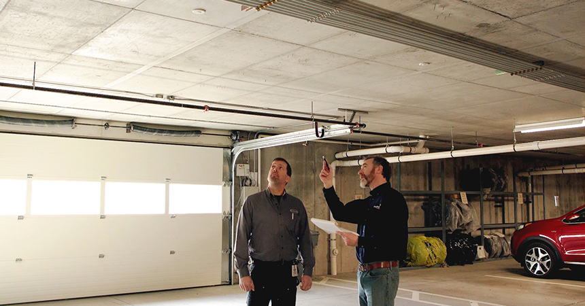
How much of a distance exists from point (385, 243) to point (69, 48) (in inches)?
119

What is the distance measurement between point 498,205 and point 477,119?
680 cm

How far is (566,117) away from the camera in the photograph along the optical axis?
26.1 ft

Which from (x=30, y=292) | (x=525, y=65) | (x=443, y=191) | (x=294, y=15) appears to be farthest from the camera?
(x=443, y=191)

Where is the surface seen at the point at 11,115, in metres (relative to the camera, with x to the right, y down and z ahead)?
(-3.95, -0.52, 7.02)

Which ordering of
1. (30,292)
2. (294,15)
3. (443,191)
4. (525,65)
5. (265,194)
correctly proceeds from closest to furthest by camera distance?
1. (294,15)
2. (265,194)
3. (525,65)
4. (30,292)
5. (443,191)

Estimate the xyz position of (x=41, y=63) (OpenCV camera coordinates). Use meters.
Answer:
(-2.34, -0.83, 4.64)

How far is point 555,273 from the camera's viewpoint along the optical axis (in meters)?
9.77

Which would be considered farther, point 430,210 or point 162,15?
point 430,210

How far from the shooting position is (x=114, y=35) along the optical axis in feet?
12.6

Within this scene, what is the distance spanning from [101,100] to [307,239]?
376cm

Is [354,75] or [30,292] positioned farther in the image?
[30,292]

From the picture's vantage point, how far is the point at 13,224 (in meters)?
6.96

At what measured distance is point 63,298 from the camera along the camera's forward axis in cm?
724

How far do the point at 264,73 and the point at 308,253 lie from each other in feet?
6.79

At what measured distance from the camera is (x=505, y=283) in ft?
28.7

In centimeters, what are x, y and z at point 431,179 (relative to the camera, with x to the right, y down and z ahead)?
(343, 66, 1230)

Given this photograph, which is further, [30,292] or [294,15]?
[30,292]

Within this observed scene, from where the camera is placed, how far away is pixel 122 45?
411cm

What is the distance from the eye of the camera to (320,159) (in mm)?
10391

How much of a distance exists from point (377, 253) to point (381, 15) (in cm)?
158

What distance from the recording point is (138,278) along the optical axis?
25.9 feet

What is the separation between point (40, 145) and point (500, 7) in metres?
6.50
